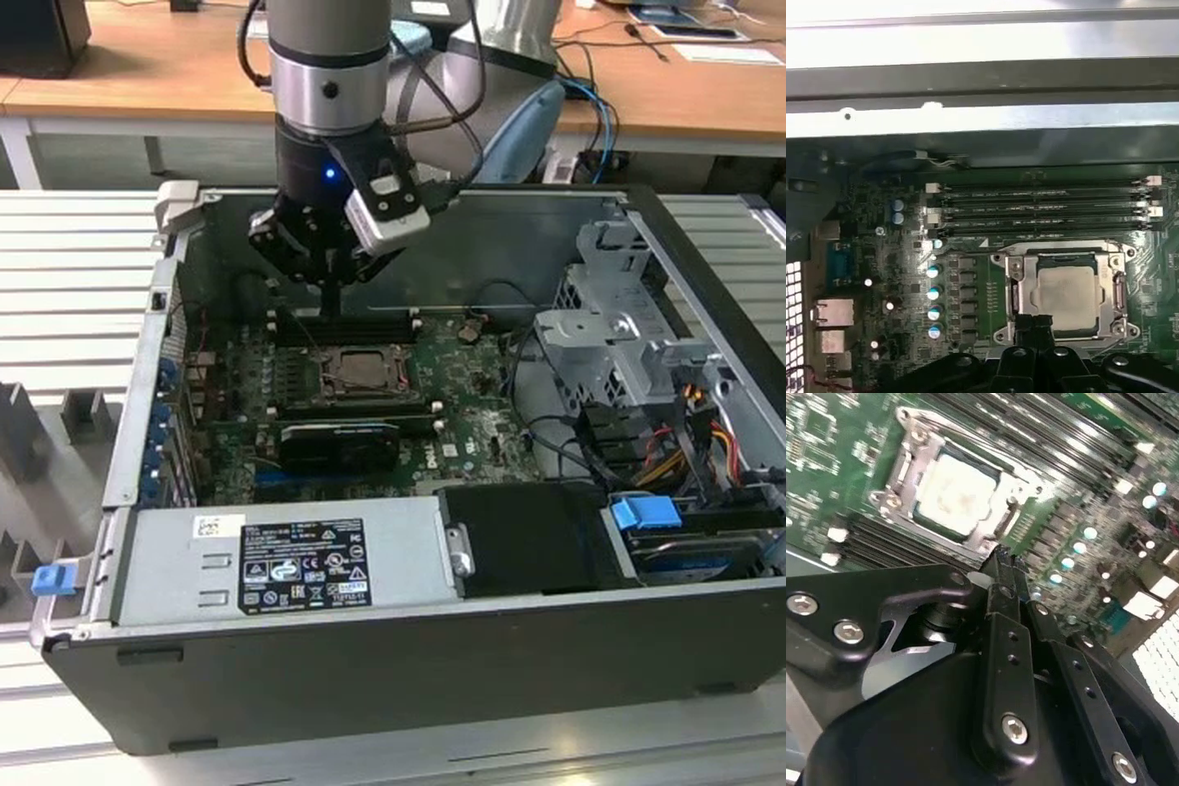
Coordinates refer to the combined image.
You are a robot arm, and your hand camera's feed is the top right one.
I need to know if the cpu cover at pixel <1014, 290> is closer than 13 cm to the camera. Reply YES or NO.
NO
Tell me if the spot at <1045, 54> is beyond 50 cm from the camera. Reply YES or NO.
NO
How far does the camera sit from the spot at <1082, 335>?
approximately 22.6 cm
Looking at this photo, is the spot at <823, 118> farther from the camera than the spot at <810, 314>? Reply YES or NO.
NO
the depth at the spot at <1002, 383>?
approximately 9.3 cm
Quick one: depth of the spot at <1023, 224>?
approximately 23.7 cm
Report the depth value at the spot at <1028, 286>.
approximately 22.8 cm
